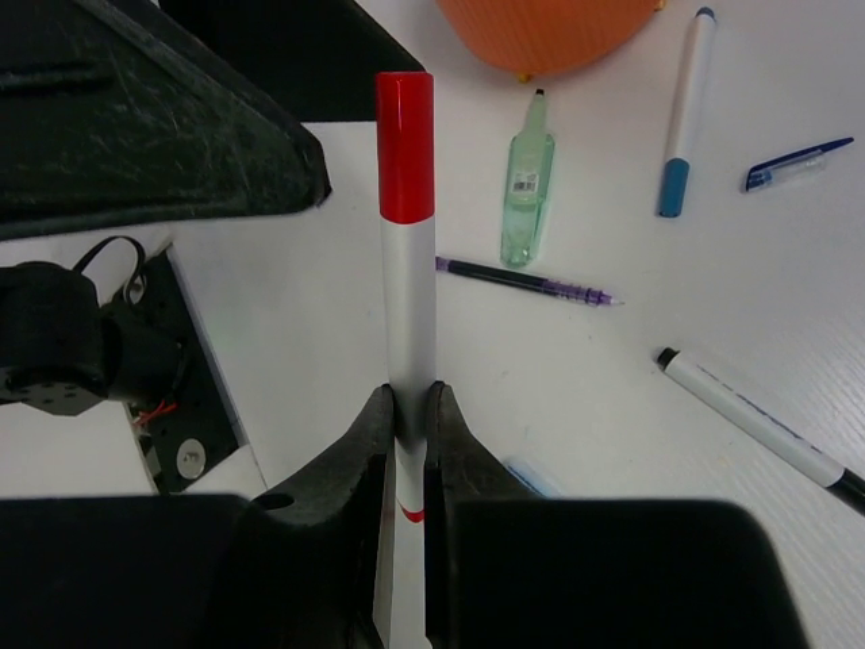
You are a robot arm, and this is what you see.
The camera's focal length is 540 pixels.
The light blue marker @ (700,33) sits 30 centimetres from the camera.
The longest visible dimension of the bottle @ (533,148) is 11 centimetres.
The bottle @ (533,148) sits 32 centimetres from the camera.
